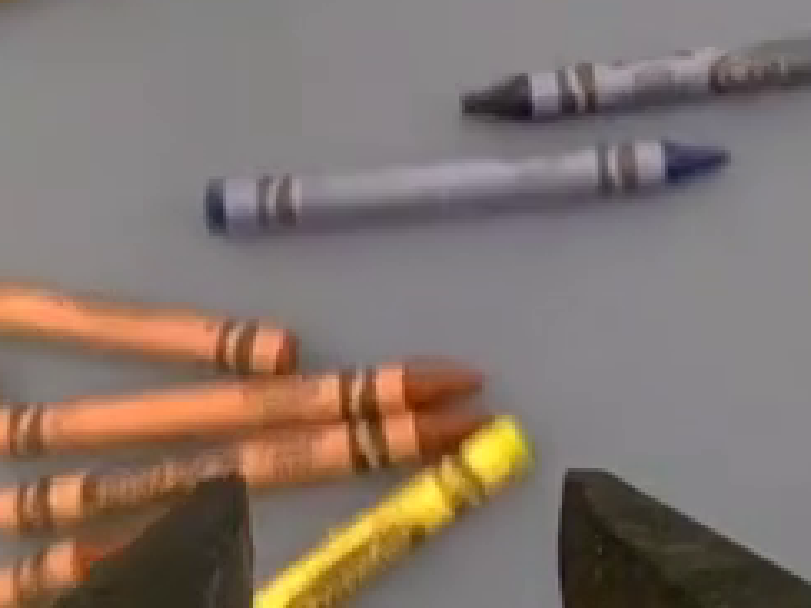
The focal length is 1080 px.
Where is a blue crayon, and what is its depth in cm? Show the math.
Position in the image: (277, 201)
Endpoints: (206, 210), (725, 161)
Apparent size = √((725 − 206)² + (210 − 161)²) = 521 px
Real size ≈ 9.2 cm
Distance from the camera = focal length × real size / apparent size = 1080 × 9.2 / 521 = 19.1 cm
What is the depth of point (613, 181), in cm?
18.9
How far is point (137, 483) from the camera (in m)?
0.191
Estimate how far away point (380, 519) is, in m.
0.183
